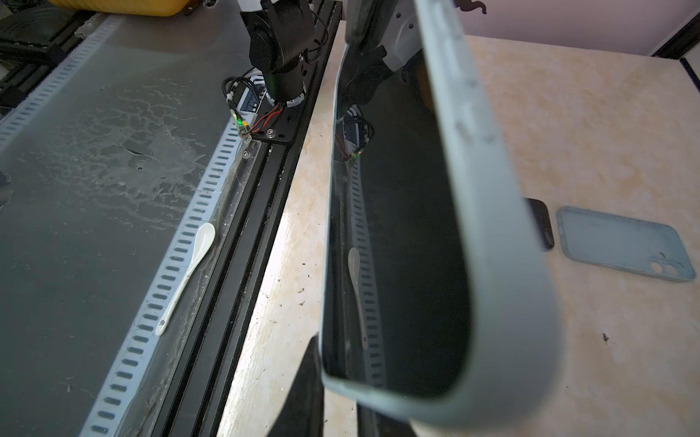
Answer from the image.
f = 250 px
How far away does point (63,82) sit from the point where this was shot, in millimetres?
452 mm
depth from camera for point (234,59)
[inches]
19.0 in
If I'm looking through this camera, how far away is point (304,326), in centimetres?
28.7 cm
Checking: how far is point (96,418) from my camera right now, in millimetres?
246 mm
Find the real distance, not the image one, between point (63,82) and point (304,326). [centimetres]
60.7 cm
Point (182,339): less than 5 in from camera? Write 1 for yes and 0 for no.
0
